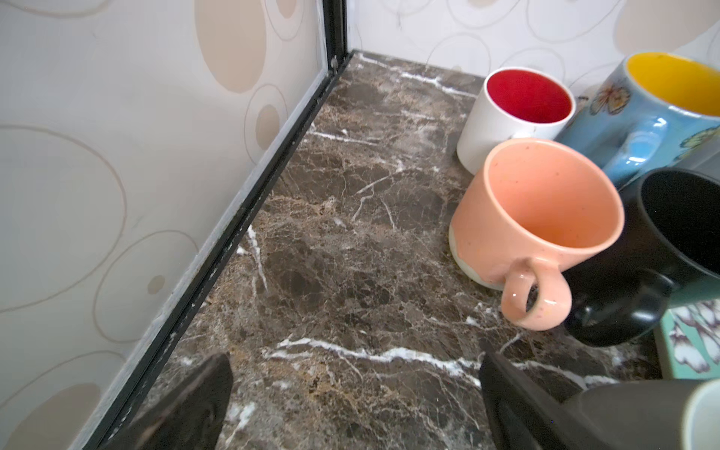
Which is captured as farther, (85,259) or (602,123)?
(602,123)

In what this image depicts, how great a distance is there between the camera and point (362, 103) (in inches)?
13.94

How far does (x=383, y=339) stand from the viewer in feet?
0.685

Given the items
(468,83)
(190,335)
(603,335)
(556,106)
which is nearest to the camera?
(603,335)

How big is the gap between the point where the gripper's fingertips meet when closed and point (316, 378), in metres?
0.121

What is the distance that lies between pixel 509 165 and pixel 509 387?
175 millimetres

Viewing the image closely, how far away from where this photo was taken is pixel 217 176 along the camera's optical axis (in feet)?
0.924

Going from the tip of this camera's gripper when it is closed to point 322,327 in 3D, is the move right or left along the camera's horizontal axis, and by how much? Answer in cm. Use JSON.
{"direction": "left", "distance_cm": 2.9}

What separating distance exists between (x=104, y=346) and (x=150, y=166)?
14.5 centimetres

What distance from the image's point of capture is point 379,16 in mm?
405

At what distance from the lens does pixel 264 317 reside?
21.6cm

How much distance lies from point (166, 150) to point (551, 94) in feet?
1.201

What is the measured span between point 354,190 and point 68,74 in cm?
21.9

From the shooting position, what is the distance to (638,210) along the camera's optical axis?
0.158m

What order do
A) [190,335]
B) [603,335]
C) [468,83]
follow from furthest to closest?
[468,83]
[190,335]
[603,335]

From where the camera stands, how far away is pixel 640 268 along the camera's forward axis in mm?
161

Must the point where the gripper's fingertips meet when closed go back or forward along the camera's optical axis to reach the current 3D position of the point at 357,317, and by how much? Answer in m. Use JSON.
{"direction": "forward", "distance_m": 0.122}

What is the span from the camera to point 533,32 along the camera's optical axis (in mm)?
362

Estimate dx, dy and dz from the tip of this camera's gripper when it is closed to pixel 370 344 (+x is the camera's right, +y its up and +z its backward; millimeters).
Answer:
(11, -41, -112)

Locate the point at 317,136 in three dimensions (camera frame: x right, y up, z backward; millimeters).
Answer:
(-51, 106, -322)

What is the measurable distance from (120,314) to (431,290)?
0.269 metres

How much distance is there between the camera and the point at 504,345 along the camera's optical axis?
0.208 m

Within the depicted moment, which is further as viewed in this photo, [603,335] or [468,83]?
[468,83]

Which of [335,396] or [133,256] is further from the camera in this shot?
[133,256]

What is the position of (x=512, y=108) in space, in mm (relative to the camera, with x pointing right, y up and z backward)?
(174, 121, -281)

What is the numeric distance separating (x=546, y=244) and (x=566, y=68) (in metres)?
0.386

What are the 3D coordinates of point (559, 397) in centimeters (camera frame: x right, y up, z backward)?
(15.5, -12.3, -19.1)
